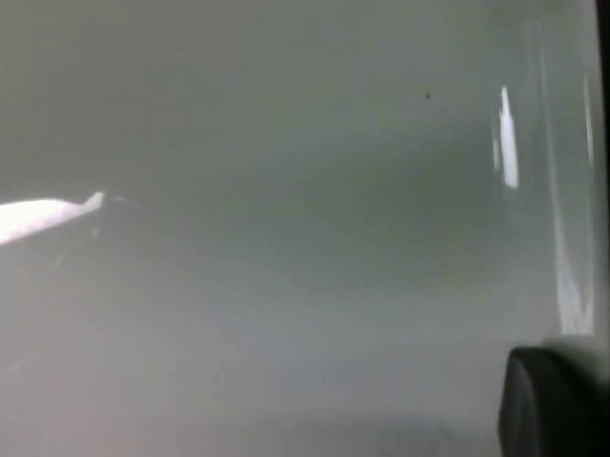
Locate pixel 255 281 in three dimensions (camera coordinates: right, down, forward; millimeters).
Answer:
(-11, 12, 145)

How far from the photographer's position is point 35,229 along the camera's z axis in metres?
0.162

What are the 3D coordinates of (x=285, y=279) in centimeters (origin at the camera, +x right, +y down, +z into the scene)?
(-0.4, 1.1, 14.2)

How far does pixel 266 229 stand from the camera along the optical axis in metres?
0.141

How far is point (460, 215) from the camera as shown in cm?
12.7

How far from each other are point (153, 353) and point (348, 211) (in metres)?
0.064

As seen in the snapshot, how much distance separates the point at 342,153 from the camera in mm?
130

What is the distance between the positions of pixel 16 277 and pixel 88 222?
2.8 centimetres

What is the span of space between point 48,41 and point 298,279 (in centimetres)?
7.8

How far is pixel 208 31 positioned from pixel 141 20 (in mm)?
16

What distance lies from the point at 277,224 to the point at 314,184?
0.50 inches

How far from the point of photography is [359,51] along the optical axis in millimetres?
124

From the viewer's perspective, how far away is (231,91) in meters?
0.135

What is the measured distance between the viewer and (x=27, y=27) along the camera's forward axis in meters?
0.148

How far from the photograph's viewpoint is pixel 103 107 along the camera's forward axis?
147mm

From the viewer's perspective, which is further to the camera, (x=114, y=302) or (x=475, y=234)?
(x=114, y=302)

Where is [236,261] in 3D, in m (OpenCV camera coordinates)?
(-0.016, 0.008, 0.145)

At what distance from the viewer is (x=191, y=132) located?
141 millimetres

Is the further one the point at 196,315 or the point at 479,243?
the point at 196,315

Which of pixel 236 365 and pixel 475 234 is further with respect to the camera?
pixel 236 365

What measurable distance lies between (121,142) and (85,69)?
0.059 feet
